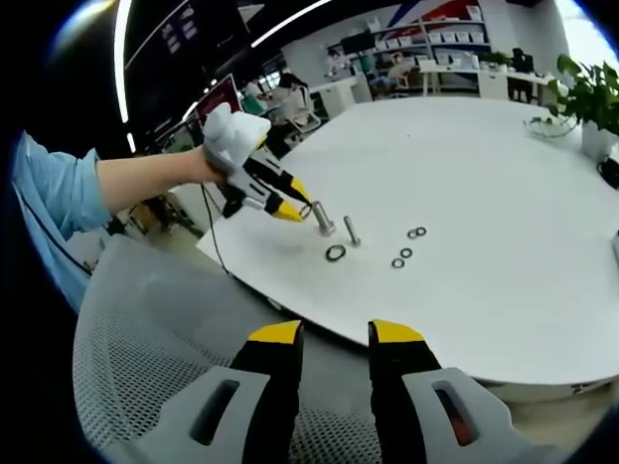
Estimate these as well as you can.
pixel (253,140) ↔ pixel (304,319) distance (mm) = 253
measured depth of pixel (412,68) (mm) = 3186
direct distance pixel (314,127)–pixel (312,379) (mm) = 2653
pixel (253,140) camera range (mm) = 225
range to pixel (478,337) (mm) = 160
